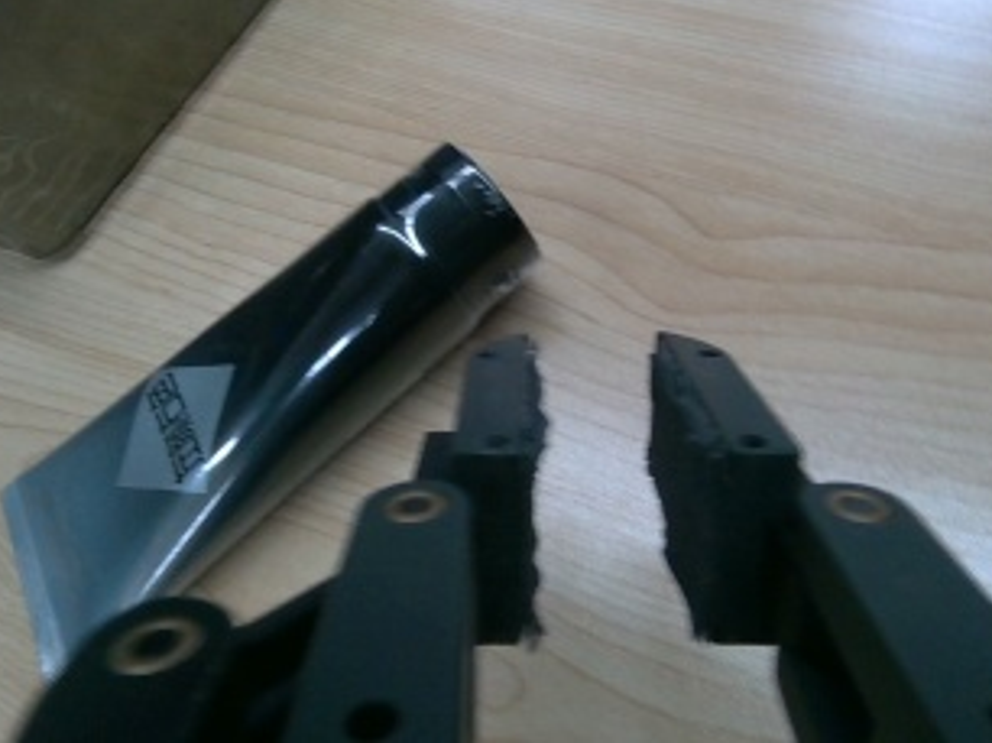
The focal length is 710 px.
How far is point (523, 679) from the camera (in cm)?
14.4
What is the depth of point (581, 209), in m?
0.197
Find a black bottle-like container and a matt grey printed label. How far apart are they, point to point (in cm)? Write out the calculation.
Black bottle-like container: pixel (137, 504), depth ≈ 15.8 cm
Matt grey printed label: pixel (170, 449), depth ≈ 15.9 cm
Gap across the image ≈ 1.4 cm
Depth gap = 15.9 - 15.8 = 0.1 cm
Total distance = √(gap across the image² + depth gap²) = √(1.4² + 0.1²) = 1.4 cm
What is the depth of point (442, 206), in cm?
16.0
